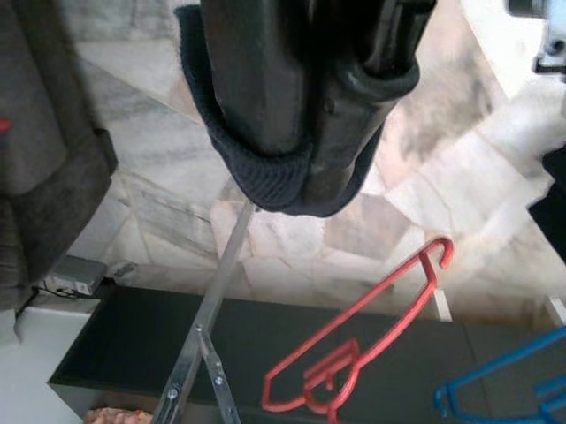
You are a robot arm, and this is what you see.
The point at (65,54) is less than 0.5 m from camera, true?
No
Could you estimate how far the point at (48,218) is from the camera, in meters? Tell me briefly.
Approximately 0.764 m.
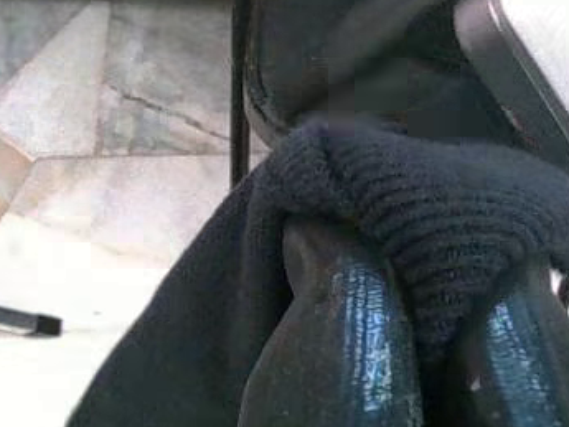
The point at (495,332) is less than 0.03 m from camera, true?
No
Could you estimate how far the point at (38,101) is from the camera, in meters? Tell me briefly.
Approximately 0.885 m.
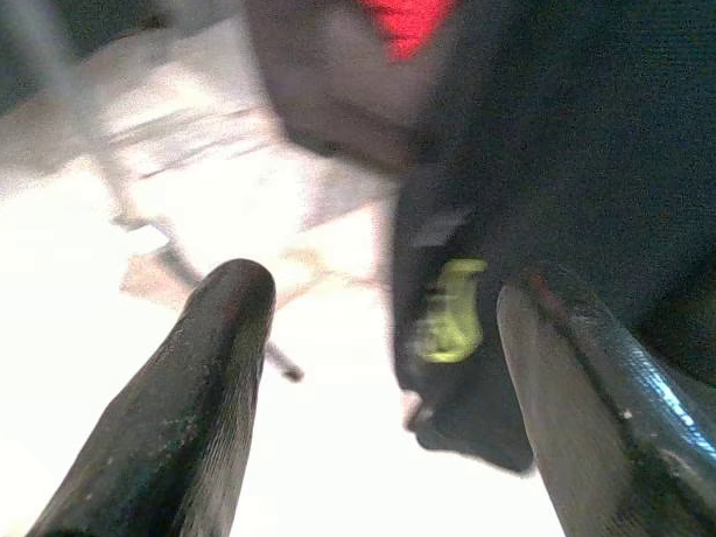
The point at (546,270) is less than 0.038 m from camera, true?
No
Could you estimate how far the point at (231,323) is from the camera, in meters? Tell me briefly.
Approximately 0.075 m.
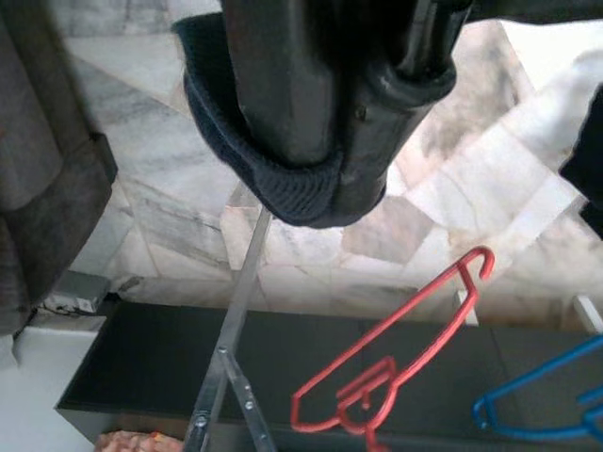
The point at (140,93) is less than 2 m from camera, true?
Yes
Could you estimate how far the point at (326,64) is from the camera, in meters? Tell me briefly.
Approximately 0.080 m.
